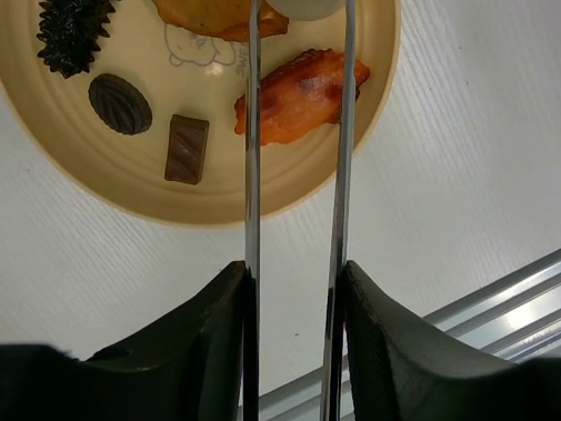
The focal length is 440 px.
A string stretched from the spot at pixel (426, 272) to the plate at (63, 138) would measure 239 mm.
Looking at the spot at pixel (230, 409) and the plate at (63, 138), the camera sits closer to the spot at pixel (230, 409).
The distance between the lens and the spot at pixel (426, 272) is 295 mm.
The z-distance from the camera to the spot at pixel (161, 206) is 247 mm.
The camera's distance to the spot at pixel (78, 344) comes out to 293 mm.
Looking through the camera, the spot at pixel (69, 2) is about 206 mm away.
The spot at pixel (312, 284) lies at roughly 291 mm from the camera.
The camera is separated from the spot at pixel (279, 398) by 322 mm.
